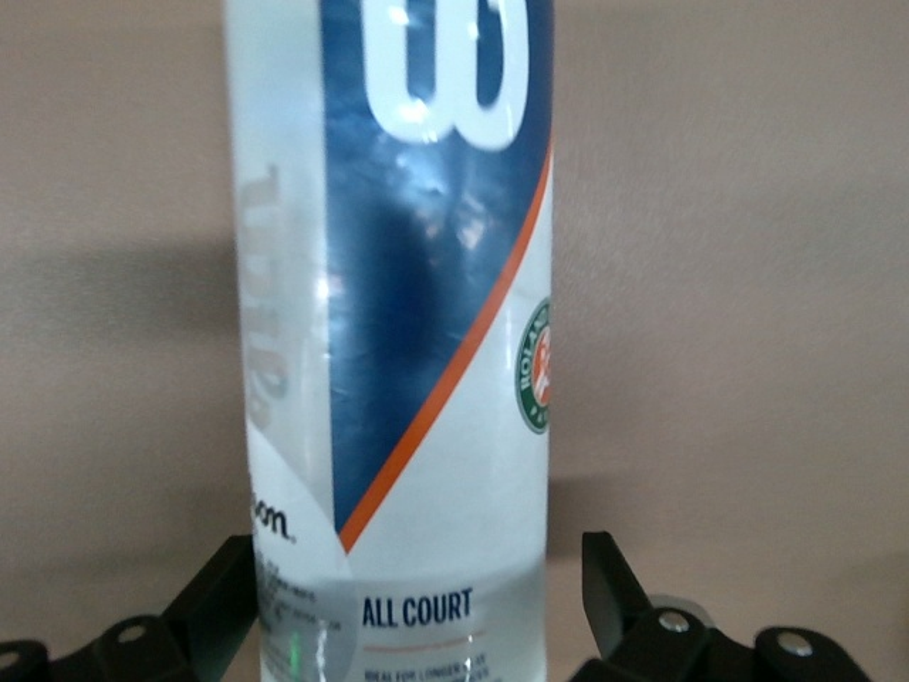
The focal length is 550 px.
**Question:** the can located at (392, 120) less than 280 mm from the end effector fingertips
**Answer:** yes

